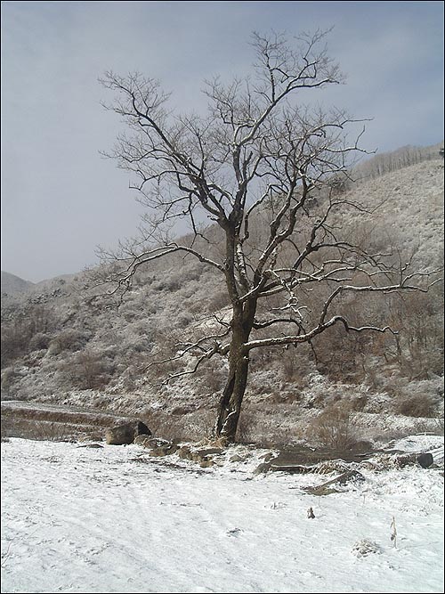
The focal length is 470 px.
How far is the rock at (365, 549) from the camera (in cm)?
405.9
